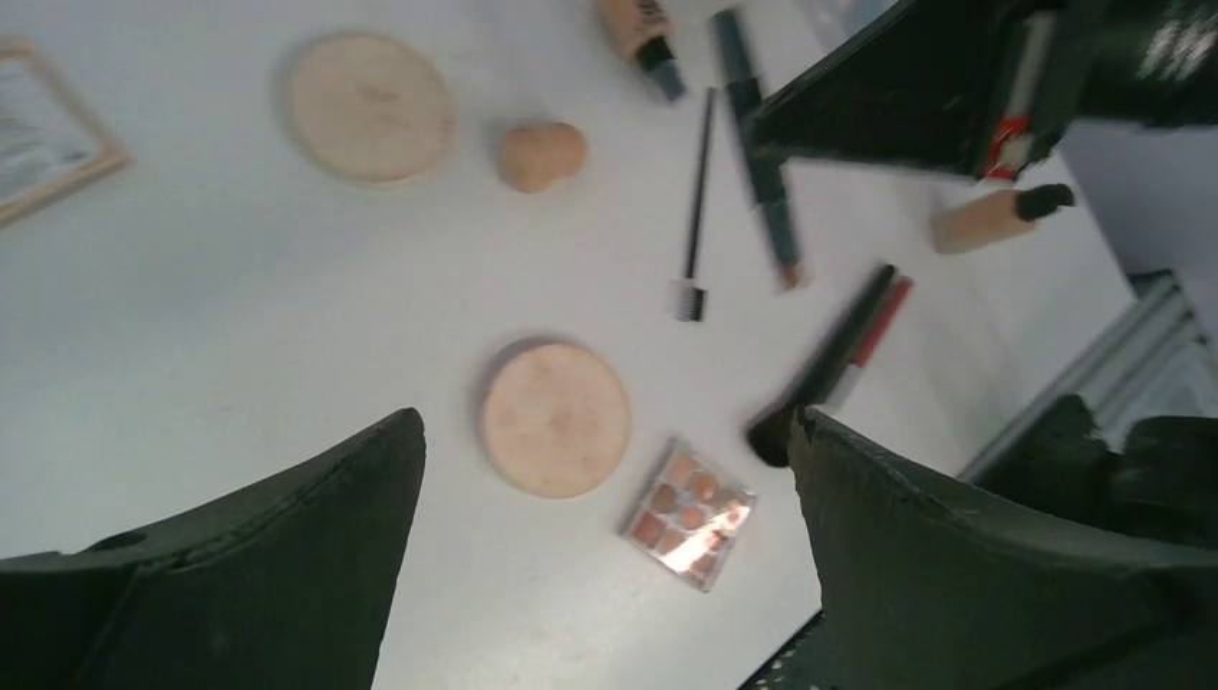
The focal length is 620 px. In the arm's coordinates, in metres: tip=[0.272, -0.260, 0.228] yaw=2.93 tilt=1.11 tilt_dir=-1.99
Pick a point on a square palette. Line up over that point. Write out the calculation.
Square palette: at (695, 506)
Where the gripper would land: (463, 447)
Offset right in the image ≈ 0.145 m
Offset up in the image ≈ -0.036 m
Image right, in the arm's axes = (cos(yaw), sin(yaw)) = (cos(2.93), sin(2.93)) = (-0.978, 0.210)
Image up, in the arm's axes = (-sin(yaw), cos(yaw)) = (-0.210, -0.978)
Move = offset right × image right + offset up × image up = 0.145 × (-0.978, 0.210) + (-0.036) × (-0.210, -0.978) = (-0.134, 0.066) m
Target = tip + move = (0.272, -0.260) + (-0.134, 0.066) = (0.138, -0.194) m
Distance to move = √((-0.134)² + 0.066²) = 0.149 m
Lined up before the move (within 0.02 m)? 0.149 ≥ 0.02, so no
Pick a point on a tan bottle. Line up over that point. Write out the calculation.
Tan bottle: at (1000, 216)
Where the gripper would land: (463, 447)
Offset right in the image ≈ 0.372 m
Offset up in the image ≈ 0.168 m
Image right, in the arm's axes = (cos(yaw), sin(yaw)) = (cos(2.93), sin(2.93)) = (-0.978, 0.210)
Image up, in the arm's axes = (-sin(yaw), cos(yaw)) = (-0.210, -0.978)
Move = offset right × image right + offset up × image up = 0.372 × (-0.978, 0.210) + 0.168 × (-0.210, -0.978) = (-0.399, -0.086) m
Target = tip + move = (0.272, -0.260) + (-0.399, -0.086) = (-0.127, -0.346) m
Distance to move = √((-0.399)² + (-0.086)²) = 0.408 m
Lined up before the move (within 0.02 m)? 0.408 ≥ 0.02, so no
